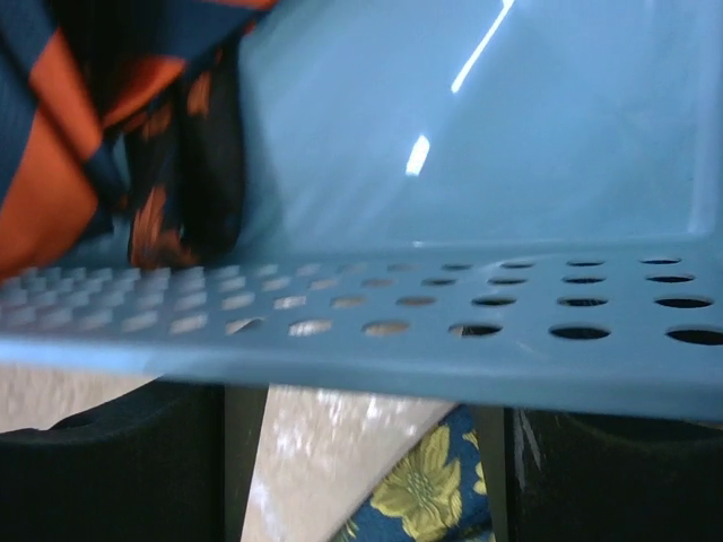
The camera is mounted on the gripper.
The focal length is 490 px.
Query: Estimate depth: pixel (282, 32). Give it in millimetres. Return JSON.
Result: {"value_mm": 166}
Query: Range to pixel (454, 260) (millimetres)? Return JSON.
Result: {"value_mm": 151}
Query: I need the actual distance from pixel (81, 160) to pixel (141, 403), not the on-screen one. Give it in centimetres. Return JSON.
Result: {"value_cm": 13.1}
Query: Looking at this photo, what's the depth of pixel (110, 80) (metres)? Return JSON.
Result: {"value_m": 0.182}
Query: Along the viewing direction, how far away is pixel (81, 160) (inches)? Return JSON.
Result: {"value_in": 7.1}
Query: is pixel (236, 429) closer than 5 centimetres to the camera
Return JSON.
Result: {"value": false}
